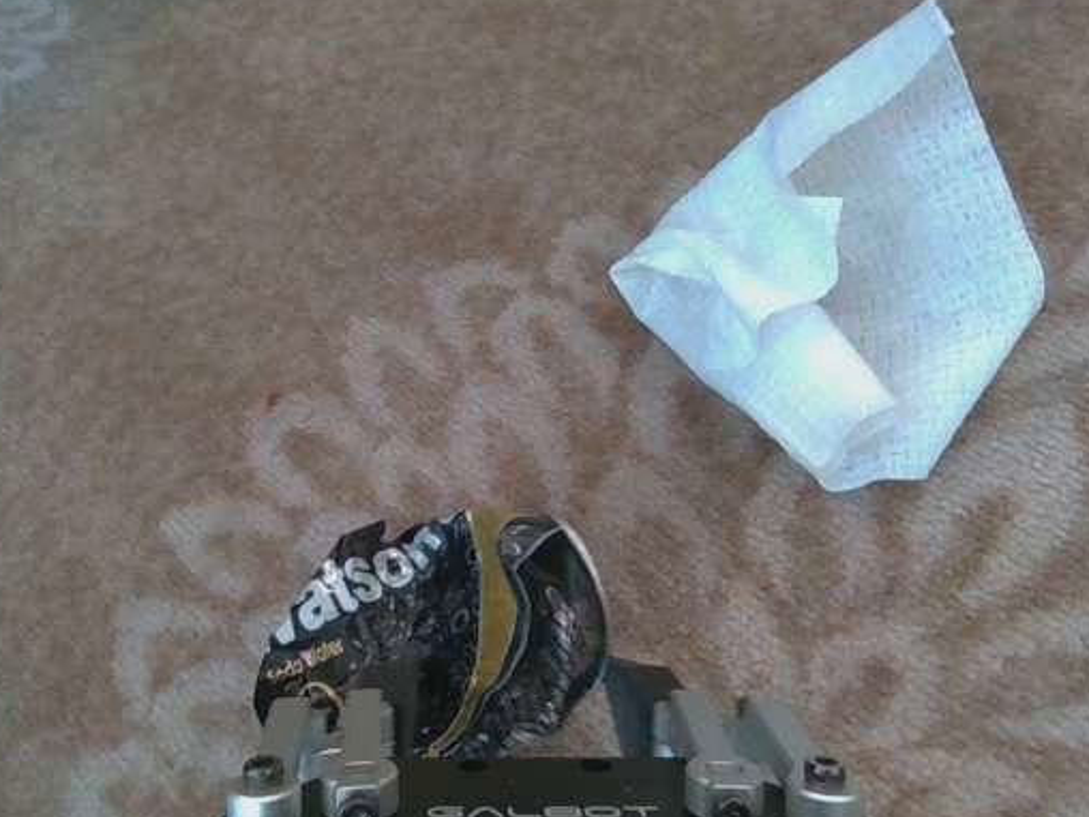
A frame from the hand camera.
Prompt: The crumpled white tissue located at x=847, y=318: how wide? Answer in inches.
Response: approximately 4.0 in

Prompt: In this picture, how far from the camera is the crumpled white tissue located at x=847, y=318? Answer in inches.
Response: approximately 10.0 in

